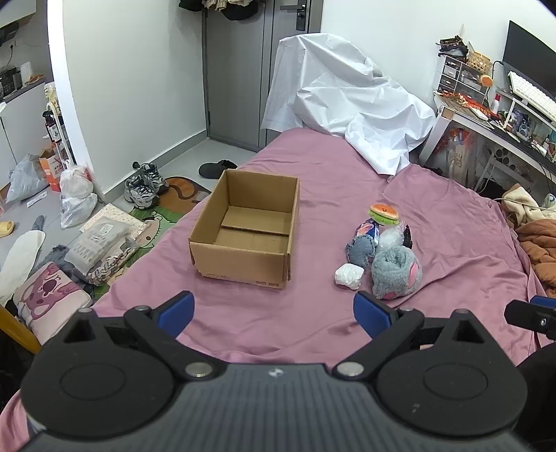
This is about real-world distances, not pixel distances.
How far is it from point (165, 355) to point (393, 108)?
40.32 inches

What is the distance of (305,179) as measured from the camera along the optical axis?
2.165ft

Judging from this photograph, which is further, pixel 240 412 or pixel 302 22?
pixel 302 22

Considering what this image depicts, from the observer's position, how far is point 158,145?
1.444 metres

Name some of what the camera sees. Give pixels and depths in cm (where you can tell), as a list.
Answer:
- blue denim-like plush (361, 249): 45.0 cm
- orange blanket (539, 243)
- cluttered desk (493, 118)
- white sheet (348, 115): 87.2 cm
- purple bed sheet (313, 327): 38.4 cm
- burger plush (384, 213): 46.1 cm

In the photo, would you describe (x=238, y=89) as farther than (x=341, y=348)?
Yes

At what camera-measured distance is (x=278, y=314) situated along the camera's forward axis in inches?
15.83

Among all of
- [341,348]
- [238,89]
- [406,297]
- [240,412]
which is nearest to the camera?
[240,412]

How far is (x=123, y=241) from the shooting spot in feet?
3.314

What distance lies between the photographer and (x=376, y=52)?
949 millimetres

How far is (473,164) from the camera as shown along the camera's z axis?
2.919 feet

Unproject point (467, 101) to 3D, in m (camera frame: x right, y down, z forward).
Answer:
(0.769, -0.523, 0.719)

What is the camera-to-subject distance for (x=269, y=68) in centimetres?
127.0

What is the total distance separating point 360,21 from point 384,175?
86.2 cm

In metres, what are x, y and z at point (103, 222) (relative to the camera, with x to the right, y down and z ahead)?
(-0.846, -0.049, 1.075)

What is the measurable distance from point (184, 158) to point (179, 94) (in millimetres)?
434

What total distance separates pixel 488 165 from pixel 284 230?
103.0 cm

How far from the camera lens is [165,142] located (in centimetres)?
148.8
